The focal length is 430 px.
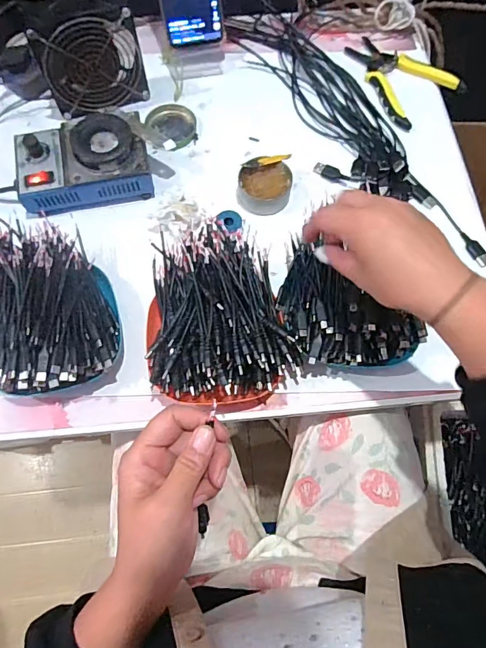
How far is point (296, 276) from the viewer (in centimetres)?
44.8

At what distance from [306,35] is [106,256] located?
0.43m

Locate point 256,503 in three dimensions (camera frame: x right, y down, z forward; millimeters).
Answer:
(29, 376, 881)

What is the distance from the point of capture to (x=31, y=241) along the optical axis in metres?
0.45

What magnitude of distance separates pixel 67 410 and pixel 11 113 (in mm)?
413

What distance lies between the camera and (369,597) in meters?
0.29

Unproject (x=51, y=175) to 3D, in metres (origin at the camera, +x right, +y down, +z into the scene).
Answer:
(-0.218, -0.168, 0.492)

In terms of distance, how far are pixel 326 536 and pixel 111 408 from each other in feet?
0.89

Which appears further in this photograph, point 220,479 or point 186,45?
point 186,45

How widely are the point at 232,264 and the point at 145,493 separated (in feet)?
0.78

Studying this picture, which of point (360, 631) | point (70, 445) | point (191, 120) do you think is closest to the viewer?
point (360, 631)

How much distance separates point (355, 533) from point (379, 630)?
19.3 centimetres

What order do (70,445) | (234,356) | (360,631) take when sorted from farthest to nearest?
(70,445), (234,356), (360,631)

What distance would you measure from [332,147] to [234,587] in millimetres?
520

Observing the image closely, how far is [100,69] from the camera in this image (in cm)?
53.8

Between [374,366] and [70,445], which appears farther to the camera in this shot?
[70,445]

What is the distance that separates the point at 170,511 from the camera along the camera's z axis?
26.4 cm

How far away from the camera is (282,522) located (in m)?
0.53

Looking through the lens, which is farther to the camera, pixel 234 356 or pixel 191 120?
pixel 191 120

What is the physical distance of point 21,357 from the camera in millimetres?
387

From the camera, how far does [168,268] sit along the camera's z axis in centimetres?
44.3

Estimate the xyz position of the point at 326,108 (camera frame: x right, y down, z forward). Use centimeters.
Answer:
(11.2, -28.8, 58.9)

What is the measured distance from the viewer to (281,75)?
609mm
